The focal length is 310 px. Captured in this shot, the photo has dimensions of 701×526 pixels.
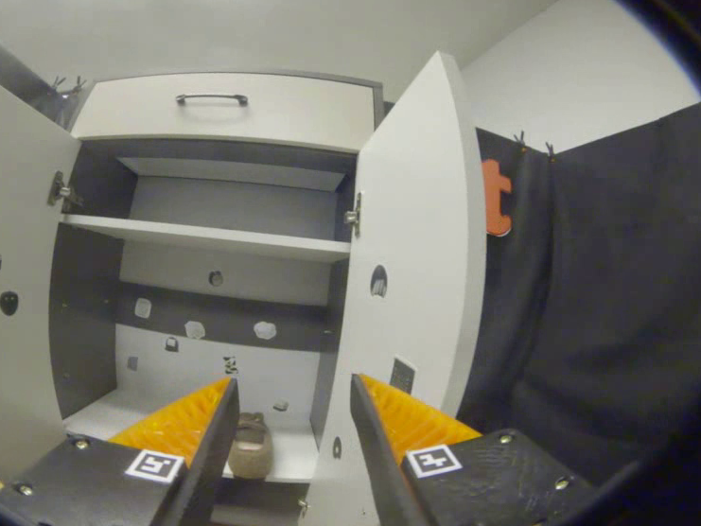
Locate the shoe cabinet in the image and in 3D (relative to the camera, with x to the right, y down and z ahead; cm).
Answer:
(215, 236), at (-19.3, -4.2, 40.8)

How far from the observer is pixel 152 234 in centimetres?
42.6

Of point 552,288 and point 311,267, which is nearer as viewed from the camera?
point 311,267

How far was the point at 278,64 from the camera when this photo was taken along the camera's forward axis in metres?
2.022

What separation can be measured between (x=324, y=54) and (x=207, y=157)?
229.0 centimetres

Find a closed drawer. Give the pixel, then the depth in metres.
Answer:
[223,110], 0.395 metres

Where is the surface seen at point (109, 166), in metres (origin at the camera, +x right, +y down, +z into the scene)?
(-0.479, -0.223, 0.452)

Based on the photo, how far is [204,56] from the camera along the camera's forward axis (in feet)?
5.550

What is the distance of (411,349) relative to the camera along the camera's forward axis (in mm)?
227

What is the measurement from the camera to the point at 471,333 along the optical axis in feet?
0.582

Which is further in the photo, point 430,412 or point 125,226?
point 125,226

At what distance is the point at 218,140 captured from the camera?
394 mm

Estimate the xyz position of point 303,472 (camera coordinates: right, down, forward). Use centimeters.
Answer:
(-6.4, 44.9, 44.9)

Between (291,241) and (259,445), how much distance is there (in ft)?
1.372

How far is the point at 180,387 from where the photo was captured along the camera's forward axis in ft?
1.995

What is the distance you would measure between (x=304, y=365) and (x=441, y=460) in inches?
26.26

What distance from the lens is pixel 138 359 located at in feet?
1.923

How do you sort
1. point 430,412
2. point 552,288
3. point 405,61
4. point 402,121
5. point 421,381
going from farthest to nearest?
1. point 405,61
2. point 552,288
3. point 402,121
4. point 421,381
5. point 430,412

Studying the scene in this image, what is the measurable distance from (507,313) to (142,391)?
1053 mm
